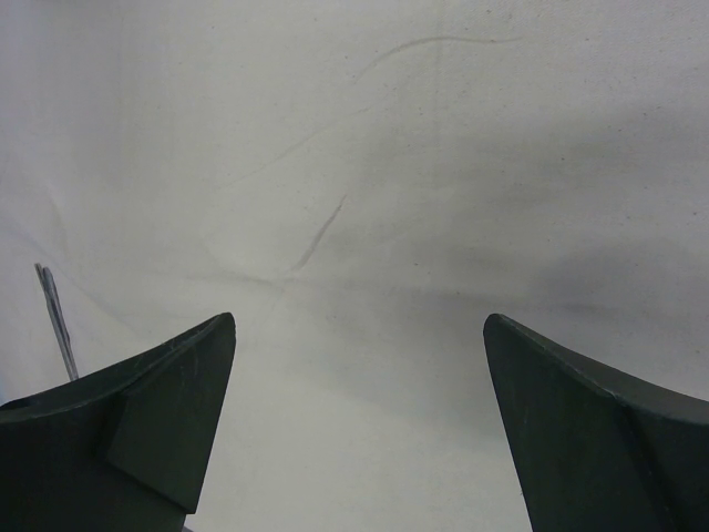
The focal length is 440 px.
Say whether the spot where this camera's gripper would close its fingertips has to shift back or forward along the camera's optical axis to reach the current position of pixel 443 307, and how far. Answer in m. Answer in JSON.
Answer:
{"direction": "forward", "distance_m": 0.038}

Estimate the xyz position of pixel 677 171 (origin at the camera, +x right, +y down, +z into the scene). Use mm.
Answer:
(99, -32, 136)

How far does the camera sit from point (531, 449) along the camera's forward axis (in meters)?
0.110

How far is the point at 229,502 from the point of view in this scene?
310 millimetres

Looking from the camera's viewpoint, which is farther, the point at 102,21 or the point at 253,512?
the point at 253,512

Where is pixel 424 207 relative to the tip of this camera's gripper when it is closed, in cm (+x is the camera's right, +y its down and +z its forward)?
(2.7, -4.5, 2.9)

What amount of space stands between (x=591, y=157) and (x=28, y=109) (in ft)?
1.125

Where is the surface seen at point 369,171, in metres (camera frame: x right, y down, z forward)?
(0.003, -0.043, 0.185)

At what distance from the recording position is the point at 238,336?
0.254m

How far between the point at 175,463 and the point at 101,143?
0.768 feet

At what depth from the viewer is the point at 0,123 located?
311mm

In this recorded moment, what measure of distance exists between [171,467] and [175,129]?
18.7 centimetres

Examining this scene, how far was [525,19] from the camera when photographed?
0.469 ft

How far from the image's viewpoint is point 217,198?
0.231m

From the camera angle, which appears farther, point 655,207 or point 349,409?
point 349,409

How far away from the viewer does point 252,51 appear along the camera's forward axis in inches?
7.69

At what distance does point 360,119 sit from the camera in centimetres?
18.0

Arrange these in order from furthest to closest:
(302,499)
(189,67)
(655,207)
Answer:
(302,499), (189,67), (655,207)

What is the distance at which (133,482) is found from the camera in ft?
0.275

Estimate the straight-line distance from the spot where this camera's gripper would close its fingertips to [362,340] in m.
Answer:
0.065

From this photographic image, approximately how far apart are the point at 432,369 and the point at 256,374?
0.366 feet

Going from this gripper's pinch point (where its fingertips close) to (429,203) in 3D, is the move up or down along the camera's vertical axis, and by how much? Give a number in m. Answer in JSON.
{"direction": "up", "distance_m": 0.046}

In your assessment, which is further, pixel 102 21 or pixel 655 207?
pixel 102 21

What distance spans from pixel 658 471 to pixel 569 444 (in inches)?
1.09

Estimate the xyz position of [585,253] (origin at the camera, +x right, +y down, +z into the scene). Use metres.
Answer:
(0.079, -0.007, 0.155)

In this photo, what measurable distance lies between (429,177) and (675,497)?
134mm

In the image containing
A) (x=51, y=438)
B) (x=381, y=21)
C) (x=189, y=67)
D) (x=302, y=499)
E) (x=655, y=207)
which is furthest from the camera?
(x=302, y=499)
